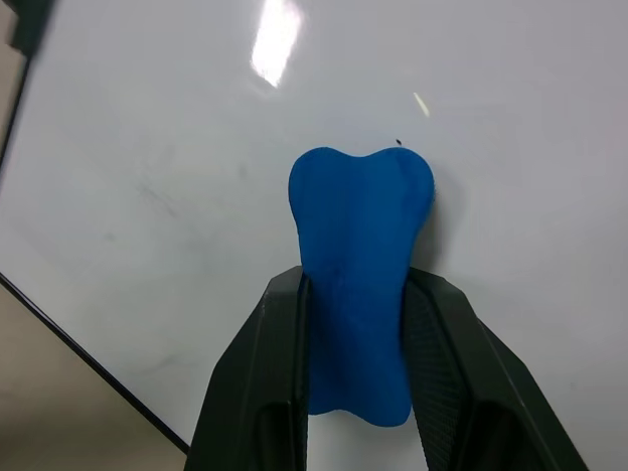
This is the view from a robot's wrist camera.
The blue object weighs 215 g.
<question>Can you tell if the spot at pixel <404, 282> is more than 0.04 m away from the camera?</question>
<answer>Yes</answer>
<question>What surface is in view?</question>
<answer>A shiny white tabletop</answer>
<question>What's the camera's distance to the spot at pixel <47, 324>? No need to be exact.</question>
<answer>0.15 m, roughly.</answer>
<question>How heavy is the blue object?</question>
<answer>The blue object weighs 215 g.</answer>
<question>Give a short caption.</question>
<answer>A robot gripper holding a blue bone-shaped object.</answer>
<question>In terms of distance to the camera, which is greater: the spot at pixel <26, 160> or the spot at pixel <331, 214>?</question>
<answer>It would be the spot at pixel <26, 160>.</answer>
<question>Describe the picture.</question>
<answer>A black two-fingered gripper is around a blue, bone-shaped object over a glossy white surface.</answer>
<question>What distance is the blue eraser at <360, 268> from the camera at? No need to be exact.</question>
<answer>I'd estimate 0.09 m.</answer>
